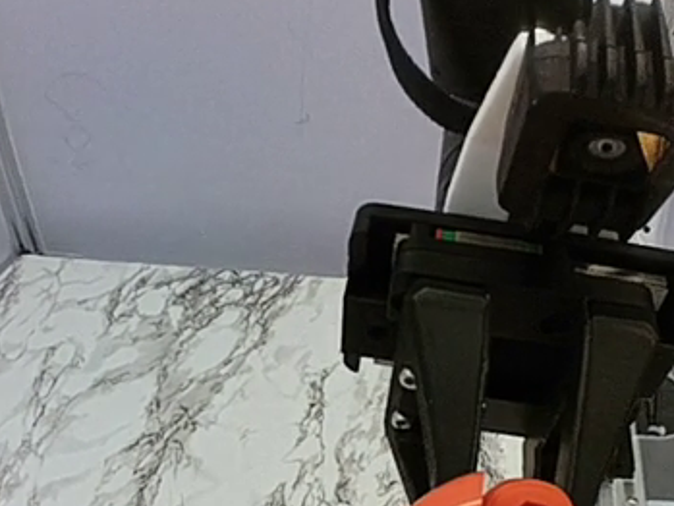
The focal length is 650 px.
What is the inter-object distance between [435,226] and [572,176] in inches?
2.27

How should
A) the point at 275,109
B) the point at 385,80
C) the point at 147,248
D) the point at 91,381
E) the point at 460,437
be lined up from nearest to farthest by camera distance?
the point at 460,437 < the point at 91,381 < the point at 385,80 < the point at 275,109 < the point at 147,248

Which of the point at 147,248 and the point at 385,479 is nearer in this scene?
the point at 385,479

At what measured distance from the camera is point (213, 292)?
75.5 centimetres

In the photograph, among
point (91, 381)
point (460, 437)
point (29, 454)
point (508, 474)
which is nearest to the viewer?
point (460, 437)

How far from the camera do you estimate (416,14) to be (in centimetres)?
63.8

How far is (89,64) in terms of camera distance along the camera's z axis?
748mm

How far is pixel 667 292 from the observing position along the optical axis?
16.9cm

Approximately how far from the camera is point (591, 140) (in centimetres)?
11.2

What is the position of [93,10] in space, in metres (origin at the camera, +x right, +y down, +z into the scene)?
(-0.289, -0.293, 0.709)

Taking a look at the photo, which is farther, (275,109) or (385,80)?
(275,109)

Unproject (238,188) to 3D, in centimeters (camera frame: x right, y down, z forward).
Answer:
(-12.1, -8.0, 79.8)

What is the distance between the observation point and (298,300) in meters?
0.73

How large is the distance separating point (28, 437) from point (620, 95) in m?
0.62

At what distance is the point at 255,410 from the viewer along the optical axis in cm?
59.1

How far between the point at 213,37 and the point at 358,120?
0.621 ft

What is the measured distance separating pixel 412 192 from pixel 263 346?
0.25 m

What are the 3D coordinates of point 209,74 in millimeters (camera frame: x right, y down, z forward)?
(-146, -207, 727)

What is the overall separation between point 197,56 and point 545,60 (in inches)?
26.51

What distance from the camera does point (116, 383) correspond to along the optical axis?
630mm

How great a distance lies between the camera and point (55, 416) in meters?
0.59

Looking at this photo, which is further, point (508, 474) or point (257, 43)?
point (257, 43)

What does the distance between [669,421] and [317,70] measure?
509 millimetres
